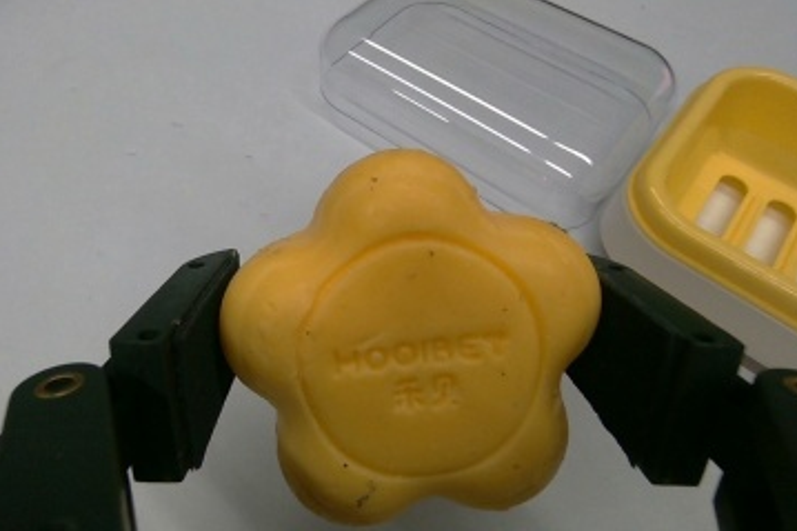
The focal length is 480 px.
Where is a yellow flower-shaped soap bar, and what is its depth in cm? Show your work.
Pixel: (411, 314)
Edge pixels: (250, 259), (565, 447)
Span in the image = √((565 − 250)² + (447 − 259)²) = 367 px
True span ≈ 5.6 cm
Distance from the camera = focal length × true span ÷ span in the image = 480 × 5.6 ÷ 367 = 7.3 cm
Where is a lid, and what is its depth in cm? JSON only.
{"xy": [516, 89], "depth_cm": 21.4}
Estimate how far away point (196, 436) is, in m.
0.072
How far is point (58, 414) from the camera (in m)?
0.059
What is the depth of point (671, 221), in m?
0.137
